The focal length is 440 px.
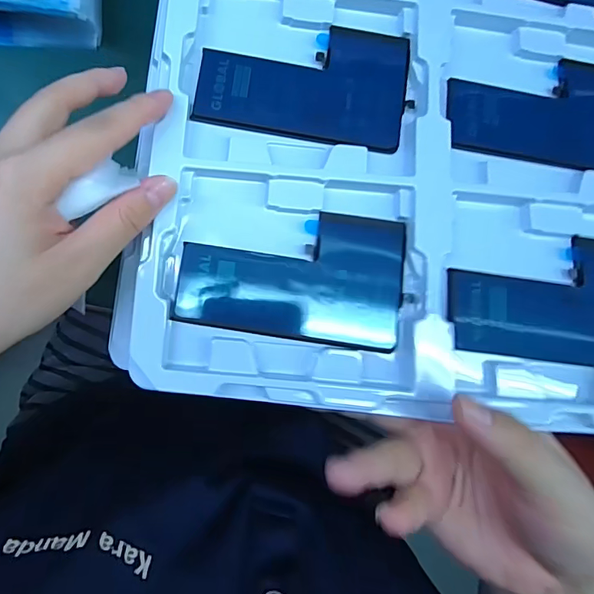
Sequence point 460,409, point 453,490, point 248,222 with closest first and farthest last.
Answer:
point 460,409 → point 248,222 → point 453,490

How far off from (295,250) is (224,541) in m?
0.150

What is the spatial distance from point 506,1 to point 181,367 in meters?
0.268

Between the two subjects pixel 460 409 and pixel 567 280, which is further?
pixel 567 280

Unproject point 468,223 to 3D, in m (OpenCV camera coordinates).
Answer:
(0.084, -0.040, 0.242)

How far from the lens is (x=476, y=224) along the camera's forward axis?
244 millimetres

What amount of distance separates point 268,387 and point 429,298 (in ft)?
0.287

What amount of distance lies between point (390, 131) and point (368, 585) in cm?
23.8

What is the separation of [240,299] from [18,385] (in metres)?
0.373

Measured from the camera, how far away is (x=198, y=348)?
21.9 centimetres

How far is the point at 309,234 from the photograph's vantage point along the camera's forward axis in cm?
22.7

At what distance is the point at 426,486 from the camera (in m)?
0.245

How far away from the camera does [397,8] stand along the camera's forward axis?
0.780 feet

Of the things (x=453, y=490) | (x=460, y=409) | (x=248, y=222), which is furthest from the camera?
(x=453, y=490)

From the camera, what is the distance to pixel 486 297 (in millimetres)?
240

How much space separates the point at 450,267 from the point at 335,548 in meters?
0.165

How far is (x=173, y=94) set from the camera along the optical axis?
0.202 m

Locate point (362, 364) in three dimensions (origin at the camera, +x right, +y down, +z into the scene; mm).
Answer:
(28, 30, 228)

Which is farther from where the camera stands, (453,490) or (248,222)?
(453,490)

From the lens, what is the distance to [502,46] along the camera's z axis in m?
0.258

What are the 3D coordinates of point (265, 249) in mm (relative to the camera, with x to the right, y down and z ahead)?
(-17, -25, 225)

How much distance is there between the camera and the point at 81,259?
0.176 meters

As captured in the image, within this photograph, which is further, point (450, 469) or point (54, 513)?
point (450, 469)
